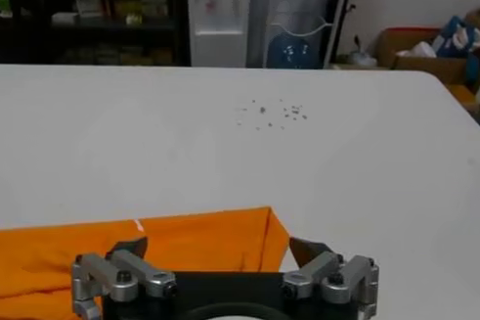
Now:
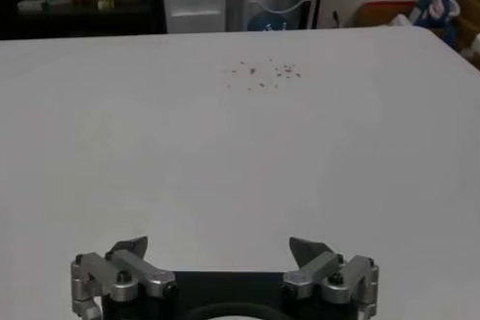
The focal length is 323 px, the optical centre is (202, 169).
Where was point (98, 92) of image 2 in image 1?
[121, 123]
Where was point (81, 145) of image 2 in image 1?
[103, 173]
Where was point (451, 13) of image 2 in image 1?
[475, 43]
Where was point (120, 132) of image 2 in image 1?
[138, 164]
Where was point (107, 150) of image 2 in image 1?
[125, 180]
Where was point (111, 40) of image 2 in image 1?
[136, 71]
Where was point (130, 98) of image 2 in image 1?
[149, 130]
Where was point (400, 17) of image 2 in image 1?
[422, 44]
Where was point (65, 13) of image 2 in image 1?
[95, 26]
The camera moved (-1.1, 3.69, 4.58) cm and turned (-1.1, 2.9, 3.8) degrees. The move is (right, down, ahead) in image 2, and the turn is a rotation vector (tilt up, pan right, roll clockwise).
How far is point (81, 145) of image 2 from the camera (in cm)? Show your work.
Same point in image 1: (103, 173)
Lens distortion: small
Without the rotation = (103, 173) rotated by (1.1, -2.9, -3.8) degrees = (85, 174)
Disparity in y = 174 − 145 = 29 px
Pixels from centre = 174 − 169 = 5 px
Depth = (focal length × move down − pixels from centre × move ahead) / disparity = (323 × 3.69 − 5 × 4.58) / 29 = (1191.87 − 22.9) / 29 = 1168.97 / 29 = 40.3 cm
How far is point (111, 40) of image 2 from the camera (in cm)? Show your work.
Same point in image 1: (136, 71)
Lens distortion: small
Without the rotation = (136, 71) rotated by (1.1, -2.9, -3.8) degrees = (112, 68)
Disparity in y = 68 − 40 = 28 px
Pixels from centre = 68 − 169 = -101 px
Depth = (focal length × move down − pixels from centre × move ahead) / disparity = (323 × 3.69 − (-101) × 4.58) / 28 = (1191.87 − (-462.58)) / 28 = 1654.45 / 28 = 59.1 cm
